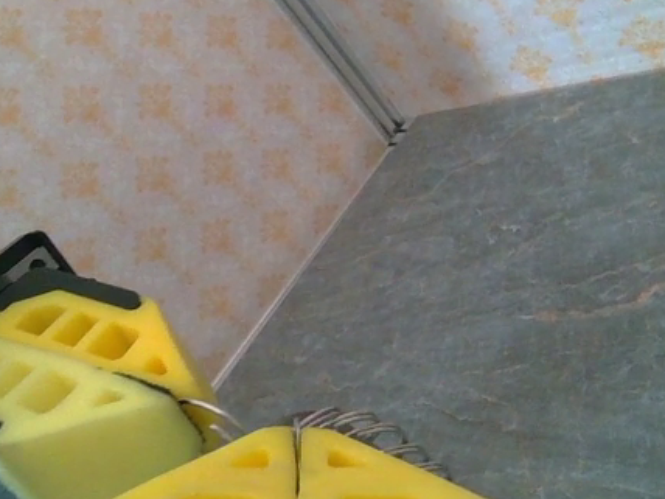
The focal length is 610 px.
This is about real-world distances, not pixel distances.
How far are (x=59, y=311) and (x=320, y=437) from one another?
8.9 centimetres

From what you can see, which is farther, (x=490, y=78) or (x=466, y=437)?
(x=490, y=78)

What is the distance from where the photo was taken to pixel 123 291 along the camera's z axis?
149mm

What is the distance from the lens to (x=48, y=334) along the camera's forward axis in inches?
5.42

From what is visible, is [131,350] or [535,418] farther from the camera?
[535,418]

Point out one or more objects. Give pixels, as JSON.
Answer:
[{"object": "keyring", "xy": [362, 425]}]

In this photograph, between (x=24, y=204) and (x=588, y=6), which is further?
(x=24, y=204)

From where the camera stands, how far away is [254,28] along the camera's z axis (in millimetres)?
854

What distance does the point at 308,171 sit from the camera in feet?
3.031

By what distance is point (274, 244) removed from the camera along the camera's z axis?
0.901 m

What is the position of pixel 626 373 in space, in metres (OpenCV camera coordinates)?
(0.203, 0.086, 0.431)

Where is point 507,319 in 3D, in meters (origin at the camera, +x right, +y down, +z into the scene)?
(0.150, 0.060, 0.534)

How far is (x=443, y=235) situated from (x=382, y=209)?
0.469 ft

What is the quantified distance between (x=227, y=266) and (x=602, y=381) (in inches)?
21.48

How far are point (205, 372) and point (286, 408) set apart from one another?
0.246 metres

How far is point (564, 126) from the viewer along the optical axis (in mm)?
671

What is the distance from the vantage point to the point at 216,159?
839mm

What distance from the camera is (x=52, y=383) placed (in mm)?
125
